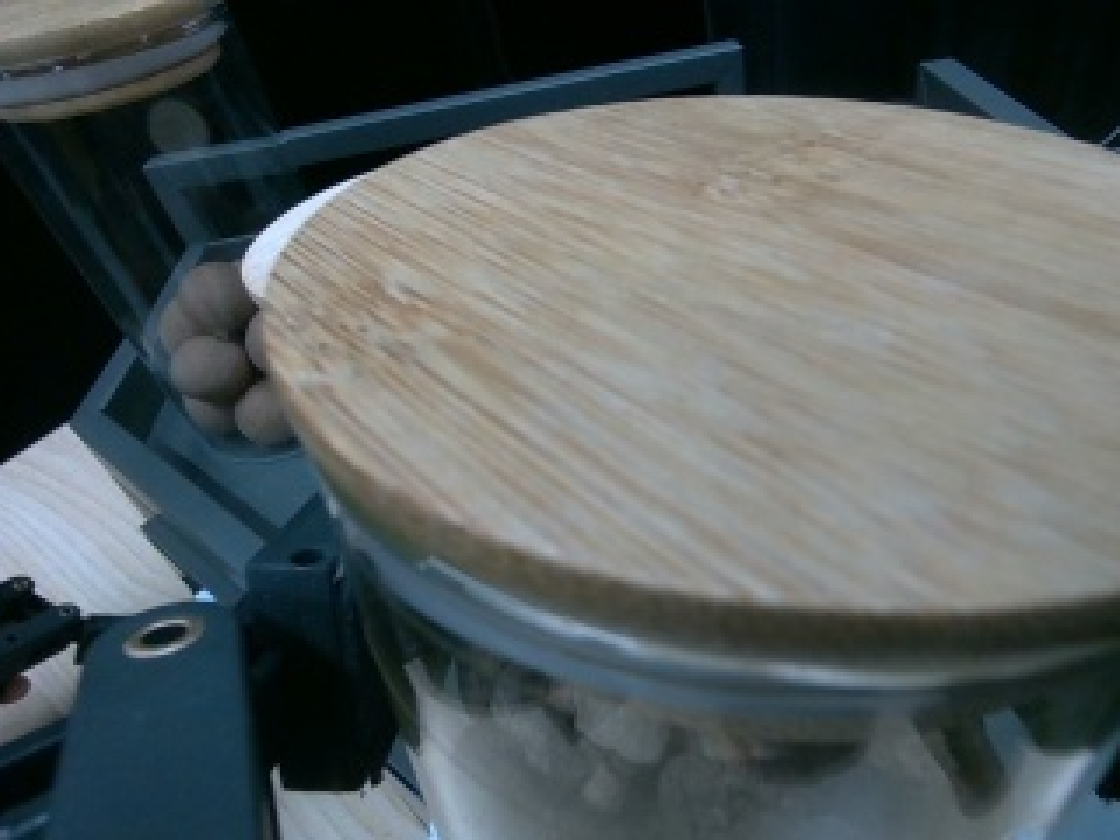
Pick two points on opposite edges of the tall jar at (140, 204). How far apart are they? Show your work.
Actual size ≈ 6.4 cm
Edge pixels: (72, 257), (267, 109)
Apparent size = √((267 − 72)² + (257 − 109)²) = 245 px
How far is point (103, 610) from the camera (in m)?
0.376
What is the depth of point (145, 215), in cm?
19.1
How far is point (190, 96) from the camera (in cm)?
18.4
